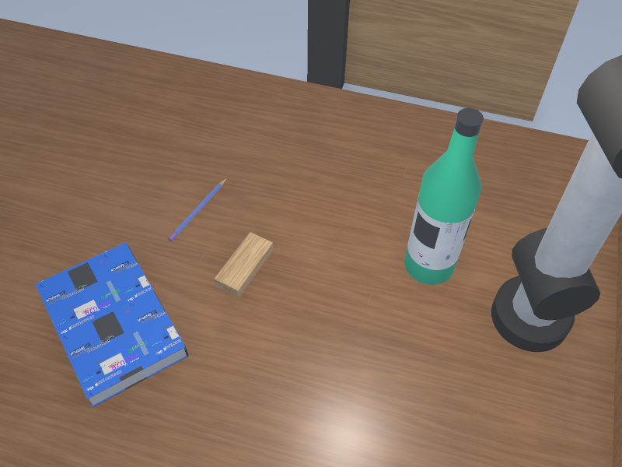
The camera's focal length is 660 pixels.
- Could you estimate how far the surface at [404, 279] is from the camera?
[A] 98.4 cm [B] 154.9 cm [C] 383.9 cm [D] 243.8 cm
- [A]
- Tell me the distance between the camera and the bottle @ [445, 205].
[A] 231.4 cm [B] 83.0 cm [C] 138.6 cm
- [B]
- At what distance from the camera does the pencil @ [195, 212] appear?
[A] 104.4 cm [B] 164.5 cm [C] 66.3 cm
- [A]
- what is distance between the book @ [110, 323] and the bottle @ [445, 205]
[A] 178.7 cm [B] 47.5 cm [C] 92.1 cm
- [B]
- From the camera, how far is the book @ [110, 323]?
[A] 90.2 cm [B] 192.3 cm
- [A]
